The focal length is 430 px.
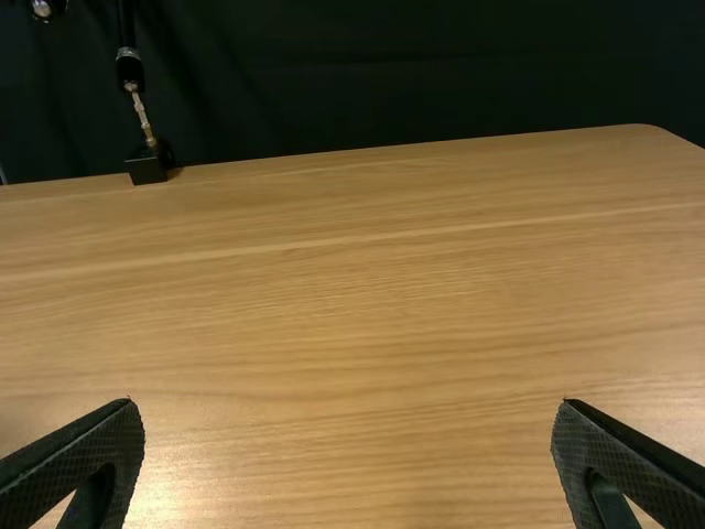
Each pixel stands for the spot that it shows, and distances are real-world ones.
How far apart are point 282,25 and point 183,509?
1.982 ft

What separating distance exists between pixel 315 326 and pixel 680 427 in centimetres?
23.1

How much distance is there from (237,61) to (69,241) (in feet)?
1.16

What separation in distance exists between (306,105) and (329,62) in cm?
7.2

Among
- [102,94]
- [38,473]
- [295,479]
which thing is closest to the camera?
[38,473]

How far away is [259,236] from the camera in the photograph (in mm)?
435

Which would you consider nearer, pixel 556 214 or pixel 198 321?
pixel 198 321

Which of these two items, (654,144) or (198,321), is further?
(654,144)

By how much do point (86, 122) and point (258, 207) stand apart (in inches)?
14.49

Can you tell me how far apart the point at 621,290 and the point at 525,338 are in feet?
0.33

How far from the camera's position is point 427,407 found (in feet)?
0.85

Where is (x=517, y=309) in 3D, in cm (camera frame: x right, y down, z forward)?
(13.0, 3.2, 32.2)

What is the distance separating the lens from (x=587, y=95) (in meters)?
0.66

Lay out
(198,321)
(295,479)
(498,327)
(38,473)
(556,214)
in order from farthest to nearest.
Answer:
(556,214) > (198,321) > (498,327) > (295,479) > (38,473)

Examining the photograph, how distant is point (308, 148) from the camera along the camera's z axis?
70.1cm

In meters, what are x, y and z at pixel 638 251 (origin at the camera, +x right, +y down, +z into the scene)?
(0.253, -0.013, 0.366)

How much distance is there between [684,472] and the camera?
61 millimetres

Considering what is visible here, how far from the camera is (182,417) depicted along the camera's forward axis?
26.8 cm

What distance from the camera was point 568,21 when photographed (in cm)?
60.3

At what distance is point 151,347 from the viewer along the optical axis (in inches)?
12.59

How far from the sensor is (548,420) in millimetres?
246

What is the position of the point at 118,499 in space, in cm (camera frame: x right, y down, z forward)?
(-4.6, 4.8, 8.6)
